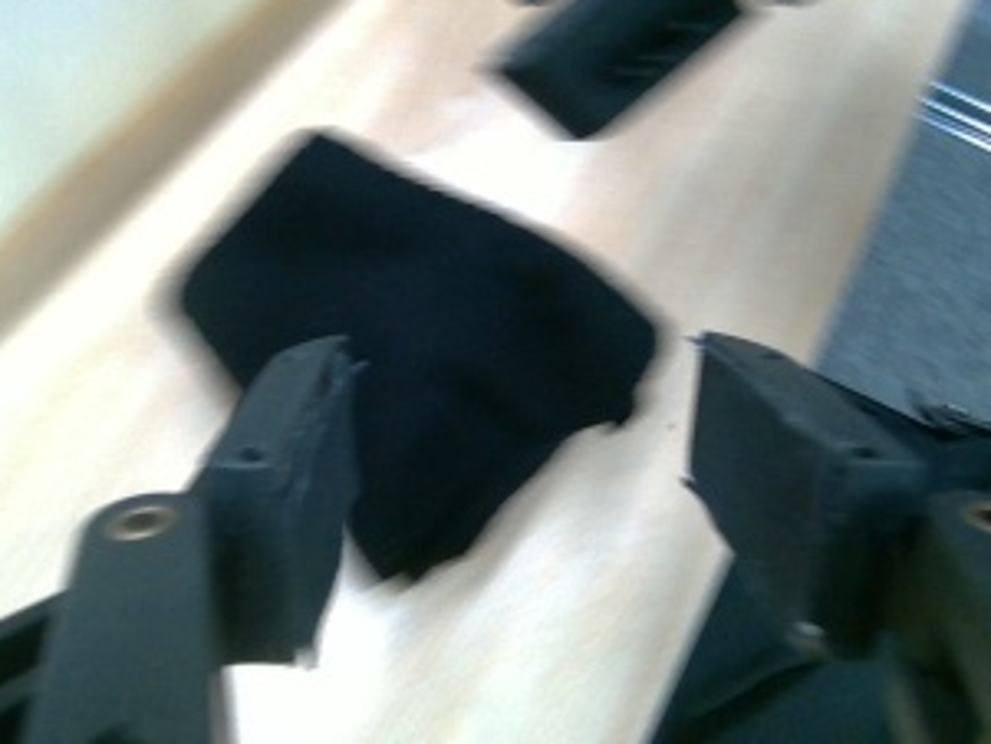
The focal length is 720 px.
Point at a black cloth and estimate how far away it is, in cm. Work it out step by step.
Position in the image: (502, 340)
Endpoints: (284, 166), (534, 472)
Span in pixels = sqrt((534 - 284)^2 + (472 - 166)^2) = 395 px
Physical span ≈ 11.1 cm
Distance = focal length * physical span / span in pixels = 720 * 11.1 / 395 = 20.2 cm
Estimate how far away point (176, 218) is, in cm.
21.3
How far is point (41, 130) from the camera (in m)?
0.193
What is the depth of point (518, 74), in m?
0.123
